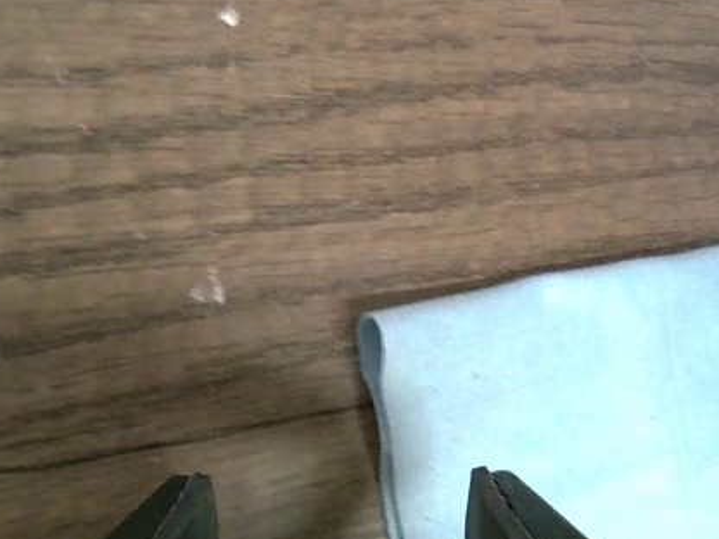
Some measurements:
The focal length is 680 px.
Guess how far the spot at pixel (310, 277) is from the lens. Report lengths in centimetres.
11.3 centimetres
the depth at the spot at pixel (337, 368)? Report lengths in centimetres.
11.2 centimetres
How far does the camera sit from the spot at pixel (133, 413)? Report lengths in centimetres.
9.8 centimetres
